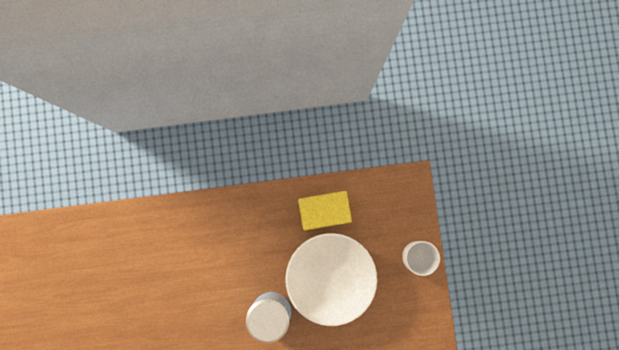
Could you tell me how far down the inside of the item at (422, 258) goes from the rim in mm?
41
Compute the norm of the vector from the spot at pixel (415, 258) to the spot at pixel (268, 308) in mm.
302
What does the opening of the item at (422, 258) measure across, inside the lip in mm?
58
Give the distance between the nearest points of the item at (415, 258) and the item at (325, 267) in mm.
57
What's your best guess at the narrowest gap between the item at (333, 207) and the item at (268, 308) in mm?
129
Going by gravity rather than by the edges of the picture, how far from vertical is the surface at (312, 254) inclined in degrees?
57
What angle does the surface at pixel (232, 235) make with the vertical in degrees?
90
